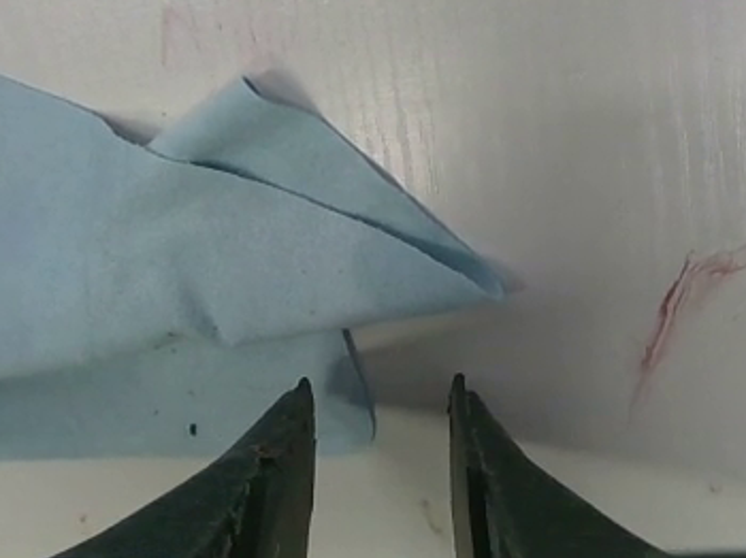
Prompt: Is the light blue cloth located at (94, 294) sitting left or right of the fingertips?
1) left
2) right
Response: 1) left

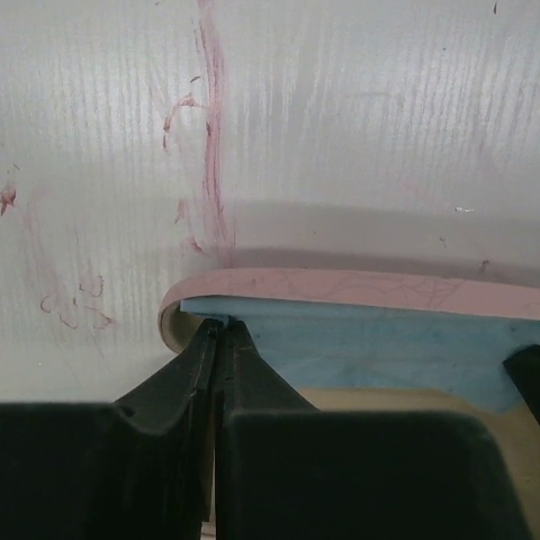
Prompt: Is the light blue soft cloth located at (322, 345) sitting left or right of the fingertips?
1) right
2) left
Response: 1) right

